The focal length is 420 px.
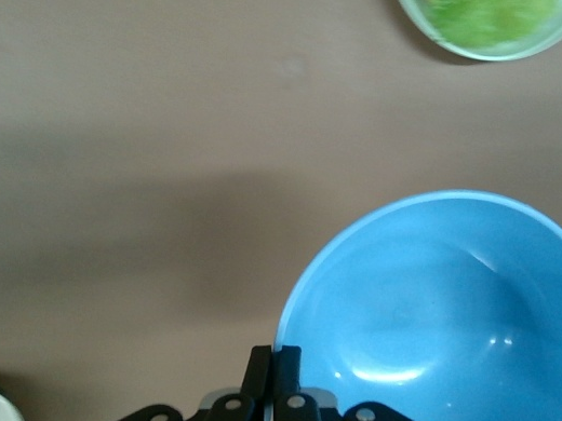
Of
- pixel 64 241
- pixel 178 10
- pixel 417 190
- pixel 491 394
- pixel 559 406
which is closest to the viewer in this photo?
pixel 559 406

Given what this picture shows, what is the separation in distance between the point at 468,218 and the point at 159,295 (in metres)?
0.307

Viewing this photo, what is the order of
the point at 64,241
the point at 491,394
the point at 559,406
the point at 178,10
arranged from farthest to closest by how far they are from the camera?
1. the point at 64,241
2. the point at 178,10
3. the point at 491,394
4. the point at 559,406

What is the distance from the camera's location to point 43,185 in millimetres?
353

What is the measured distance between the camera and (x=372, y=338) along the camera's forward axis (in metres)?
0.192

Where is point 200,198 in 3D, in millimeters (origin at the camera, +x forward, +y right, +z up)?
(372, -70, 11)

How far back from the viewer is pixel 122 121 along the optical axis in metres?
0.347

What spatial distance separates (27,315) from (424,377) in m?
0.352

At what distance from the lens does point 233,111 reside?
0.356 meters

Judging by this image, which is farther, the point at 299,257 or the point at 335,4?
the point at 299,257

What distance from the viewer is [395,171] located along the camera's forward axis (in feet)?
1.266

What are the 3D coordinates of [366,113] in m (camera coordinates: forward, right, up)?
(0.369, 0.076, 0.086)

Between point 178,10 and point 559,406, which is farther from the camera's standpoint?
point 178,10

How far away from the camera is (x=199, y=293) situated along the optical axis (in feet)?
1.303

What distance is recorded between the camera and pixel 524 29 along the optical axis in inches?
13.15

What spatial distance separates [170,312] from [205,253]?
6.9cm

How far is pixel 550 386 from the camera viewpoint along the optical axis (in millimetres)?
162

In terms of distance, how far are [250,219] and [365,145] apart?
12.5cm

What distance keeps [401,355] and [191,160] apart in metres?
0.242

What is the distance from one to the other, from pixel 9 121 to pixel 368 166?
0.298 meters

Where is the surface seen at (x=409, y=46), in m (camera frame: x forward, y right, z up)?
(0.357, 0.111, 0.142)

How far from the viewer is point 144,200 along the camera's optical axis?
14.44 inches
